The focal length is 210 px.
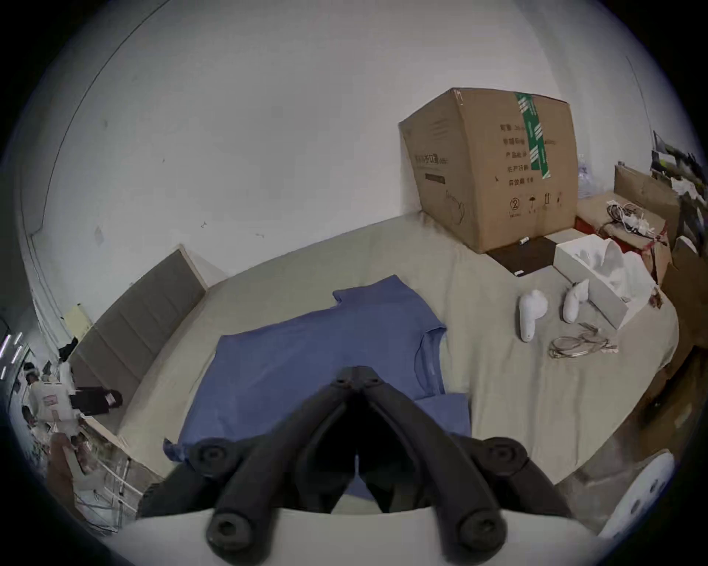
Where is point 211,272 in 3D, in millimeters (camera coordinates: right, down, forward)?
(-984, -75, 1228)

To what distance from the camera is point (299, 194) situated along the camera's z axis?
1.028 metres

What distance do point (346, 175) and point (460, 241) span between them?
0.663 metres

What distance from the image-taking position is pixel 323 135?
0.874 metres

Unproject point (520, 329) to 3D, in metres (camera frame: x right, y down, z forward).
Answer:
(0.331, 0.092, 0.323)

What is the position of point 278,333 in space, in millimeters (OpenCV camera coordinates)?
(-216, 144, 569)

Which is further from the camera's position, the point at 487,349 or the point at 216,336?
the point at 216,336

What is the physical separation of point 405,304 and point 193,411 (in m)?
0.643

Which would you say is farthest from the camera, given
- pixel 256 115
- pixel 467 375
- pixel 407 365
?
pixel 256 115

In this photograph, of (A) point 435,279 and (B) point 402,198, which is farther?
(B) point 402,198

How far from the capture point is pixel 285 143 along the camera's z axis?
87.7 centimetres

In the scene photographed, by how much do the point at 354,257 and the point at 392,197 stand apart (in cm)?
47.9

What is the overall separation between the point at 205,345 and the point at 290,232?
0.748 metres

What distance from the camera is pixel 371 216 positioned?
1.115 metres

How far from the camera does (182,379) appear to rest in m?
0.511

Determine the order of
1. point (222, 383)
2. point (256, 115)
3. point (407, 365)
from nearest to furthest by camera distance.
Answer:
point (407, 365), point (222, 383), point (256, 115)

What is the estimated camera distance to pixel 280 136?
2.806ft

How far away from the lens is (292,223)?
3.635 feet

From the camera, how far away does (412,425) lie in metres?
0.060

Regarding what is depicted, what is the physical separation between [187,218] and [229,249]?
370 mm

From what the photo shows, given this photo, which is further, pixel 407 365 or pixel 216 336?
pixel 216 336

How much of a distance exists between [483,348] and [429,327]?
0.404 feet

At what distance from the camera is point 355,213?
1.102 m
